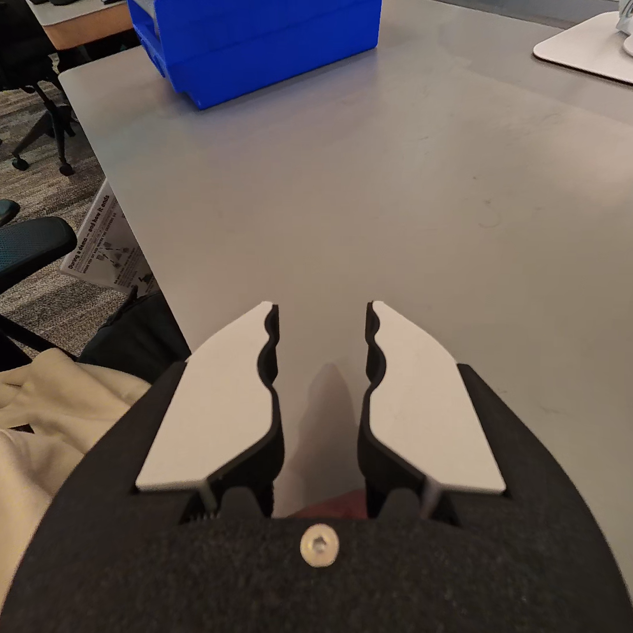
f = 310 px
Q1. i need the depth for the surface at (302,354)
A1. 194 mm

Q2. i need the depth for the surface at (519,262)
A2. 212 mm

Q3. i need the depth for the grey table at (435,217)
A3. 247 mm

Q4. i need the depth for the surface at (28,107)
A4. 2571 mm

Q5. i need the depth for the surface at (214,117)
A5. 394 mm

Q6. i need the depth for the surface at (180,99)
A6. 434 mm

Q7. Q: distance between the grey table at (435,217) and the surface at (214,117)?
A7. 309 mm

